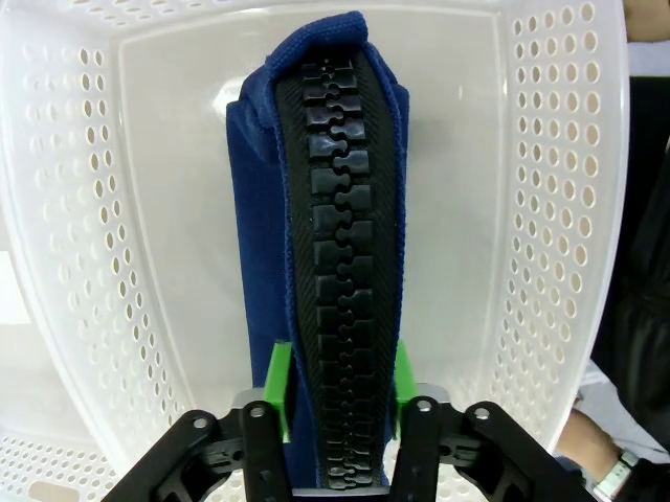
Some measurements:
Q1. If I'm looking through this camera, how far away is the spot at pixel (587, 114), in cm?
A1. Approx. 11.3 centimetres

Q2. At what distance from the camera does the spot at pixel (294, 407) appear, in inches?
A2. Approx. 4.6 inches

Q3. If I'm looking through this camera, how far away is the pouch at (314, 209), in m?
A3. Approx. 0.082 metres

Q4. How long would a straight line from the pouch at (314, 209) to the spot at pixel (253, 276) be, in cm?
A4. Approx. 9.1 centimetres

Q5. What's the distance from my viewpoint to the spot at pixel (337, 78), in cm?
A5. Approx. 8.1 centimetres

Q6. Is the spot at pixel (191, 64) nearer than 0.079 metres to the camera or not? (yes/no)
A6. No

